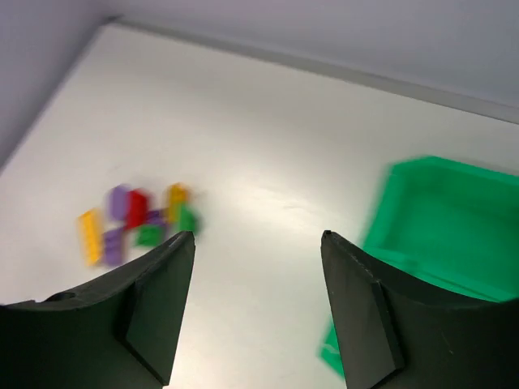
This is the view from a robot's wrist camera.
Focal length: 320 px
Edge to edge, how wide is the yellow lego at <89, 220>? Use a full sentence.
The width across the yellow lego at <89, 220> works out to 3.5 centimetres.
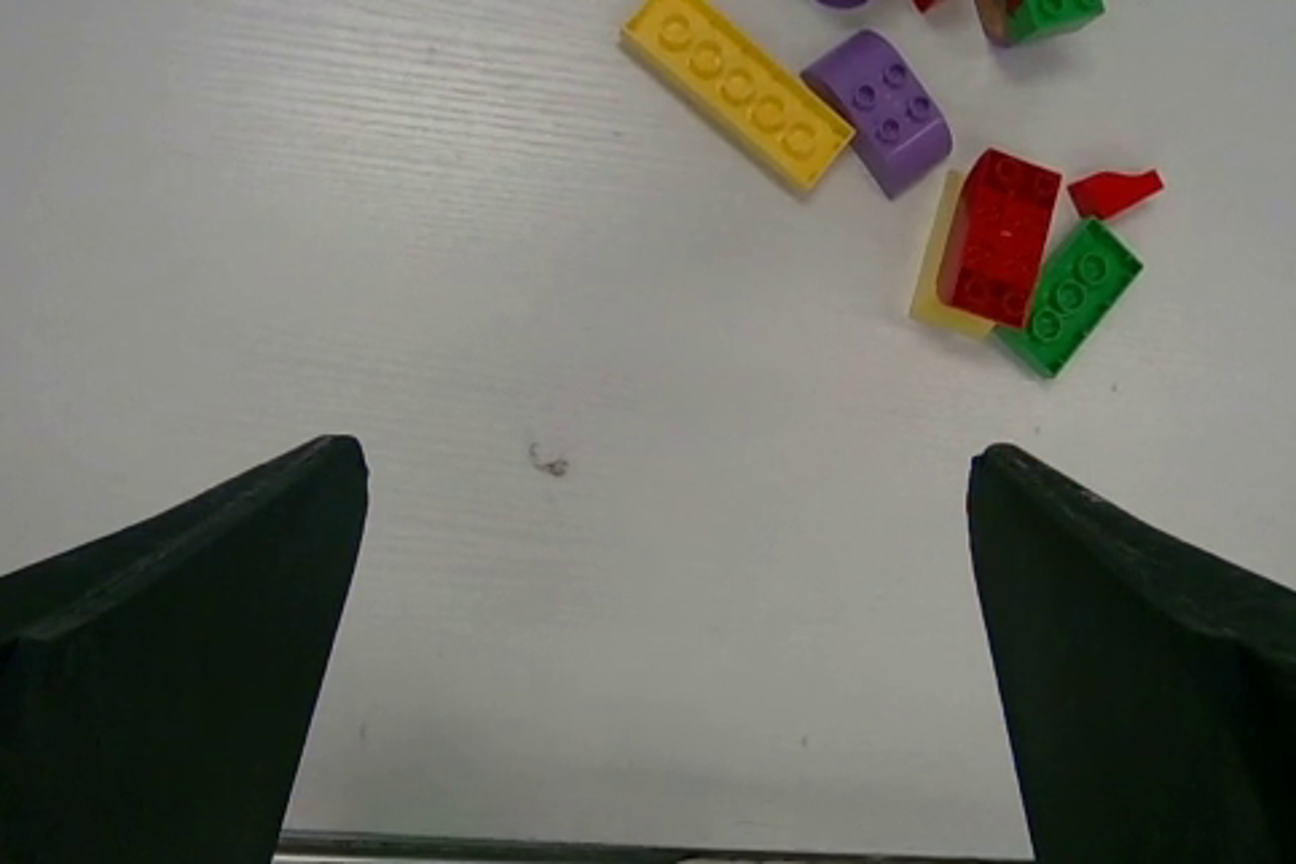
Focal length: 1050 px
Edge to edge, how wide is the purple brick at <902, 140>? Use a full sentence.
The width across the purple brick at <902, 140> works out to 3.2 centimetres.
